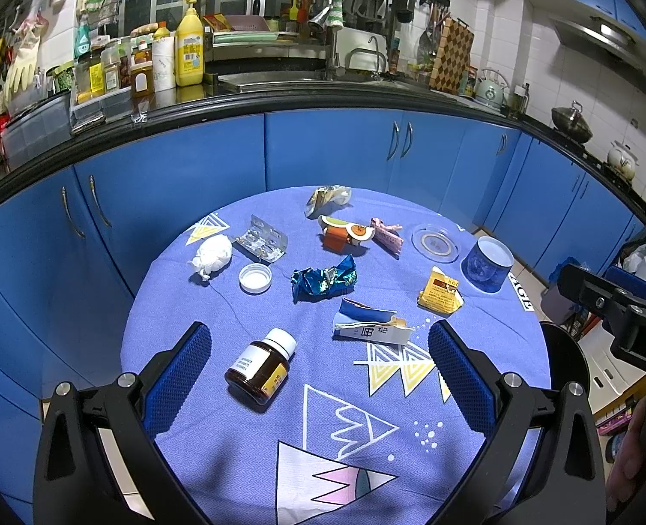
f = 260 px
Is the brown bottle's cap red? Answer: No, the brown bottle's cap is white.
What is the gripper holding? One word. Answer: Nothing
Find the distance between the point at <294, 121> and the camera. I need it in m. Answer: I'd estimate 0.46 m.
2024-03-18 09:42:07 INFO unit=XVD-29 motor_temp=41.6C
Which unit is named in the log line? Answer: XVD-29
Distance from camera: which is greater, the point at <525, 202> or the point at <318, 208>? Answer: The more distant is the point at <525, 202>.
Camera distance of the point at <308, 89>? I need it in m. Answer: It's roughly 0.46 m from the lens.
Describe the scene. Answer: An open gripper with blue pads hovers over a round table covered with a patterned blue-purple cloth. Crumpled wrappers, a brown bottle and other small items are scattered on it. Behind it is a kitchen with blue cabinets and a dark, cluttered countertop.
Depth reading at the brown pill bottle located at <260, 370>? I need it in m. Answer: Maybe 0.20 m.
